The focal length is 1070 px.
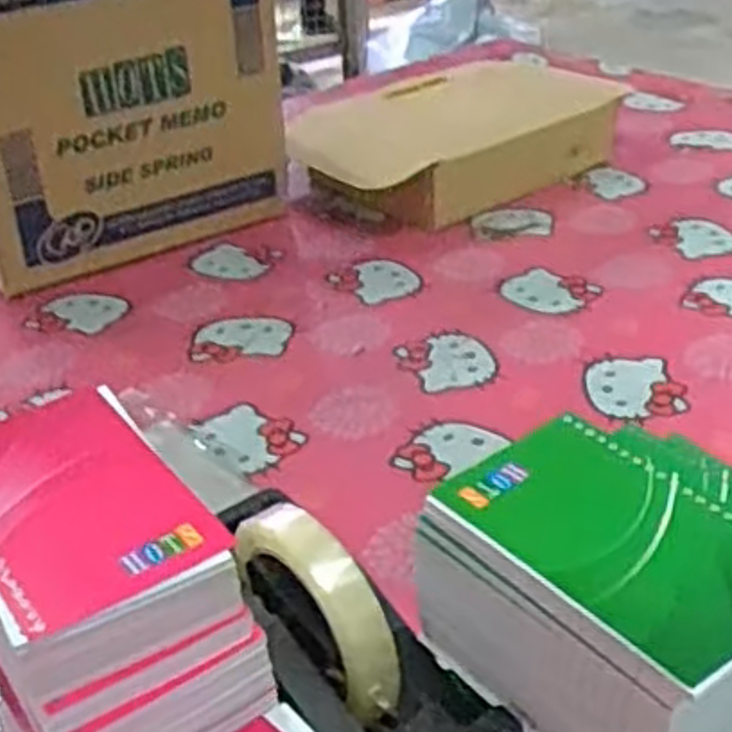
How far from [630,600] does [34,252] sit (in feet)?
2.323

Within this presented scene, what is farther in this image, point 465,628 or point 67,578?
point 465,628

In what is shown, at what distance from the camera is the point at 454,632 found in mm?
458

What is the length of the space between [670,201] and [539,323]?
11.40 inches

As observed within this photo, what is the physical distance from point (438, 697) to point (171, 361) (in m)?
0.451

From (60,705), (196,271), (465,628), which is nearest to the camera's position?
(60,705)

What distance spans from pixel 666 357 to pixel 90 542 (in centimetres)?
53.6

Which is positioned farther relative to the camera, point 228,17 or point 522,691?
point 228,17

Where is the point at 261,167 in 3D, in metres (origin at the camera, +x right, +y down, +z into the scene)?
(-0.103, -0.194, 1.051)

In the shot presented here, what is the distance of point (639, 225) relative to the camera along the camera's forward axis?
1036 mm

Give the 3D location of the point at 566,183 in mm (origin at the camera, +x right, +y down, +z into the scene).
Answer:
(209, -190, 1126)

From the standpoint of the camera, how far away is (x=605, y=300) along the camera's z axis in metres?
0.906

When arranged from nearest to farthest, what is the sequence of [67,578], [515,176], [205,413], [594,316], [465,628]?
[67,578]
[465,628]
[205,413]
[594,316]
[515,176]

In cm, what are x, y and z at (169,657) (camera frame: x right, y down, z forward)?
(-7.2, 10.6, 38.9)

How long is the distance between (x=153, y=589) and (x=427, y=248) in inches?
26.56

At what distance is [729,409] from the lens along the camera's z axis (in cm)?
76.5

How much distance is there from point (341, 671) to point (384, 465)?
266 millimetres

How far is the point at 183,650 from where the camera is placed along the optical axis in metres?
0.392

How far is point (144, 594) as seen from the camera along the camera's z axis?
37.8cm

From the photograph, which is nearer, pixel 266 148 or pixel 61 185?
pixel 61 185

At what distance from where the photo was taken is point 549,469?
0.440m

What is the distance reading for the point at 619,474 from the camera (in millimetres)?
432

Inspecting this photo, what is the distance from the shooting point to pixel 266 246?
104.3 centimetres
